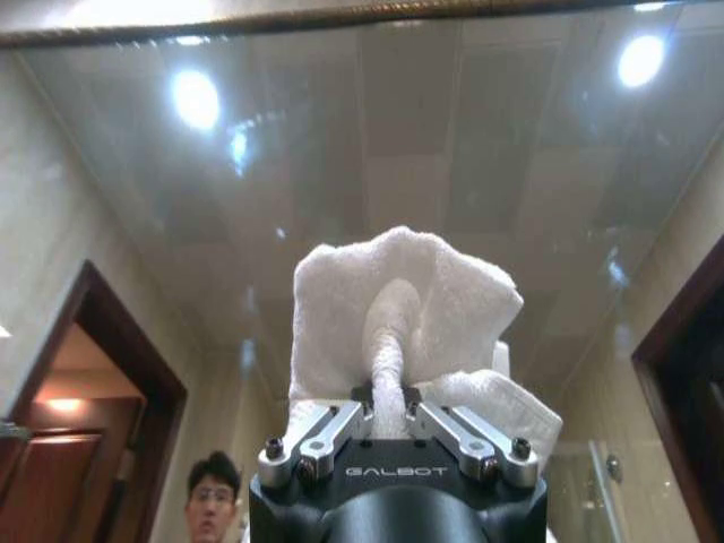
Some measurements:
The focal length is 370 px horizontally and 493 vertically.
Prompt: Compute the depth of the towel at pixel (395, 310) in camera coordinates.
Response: I'd say 182 millimetres.

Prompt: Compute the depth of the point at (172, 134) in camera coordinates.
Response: I'd say 1171 millimetres.

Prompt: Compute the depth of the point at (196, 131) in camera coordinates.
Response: I'd say 1167 millimetres.

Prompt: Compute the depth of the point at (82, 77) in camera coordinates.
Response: I'd say 1068 millimetres.

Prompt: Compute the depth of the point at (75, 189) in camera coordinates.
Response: I'd say 1222 millimetres.

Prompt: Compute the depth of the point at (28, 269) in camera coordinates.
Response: I'd say 1075 millimetres.

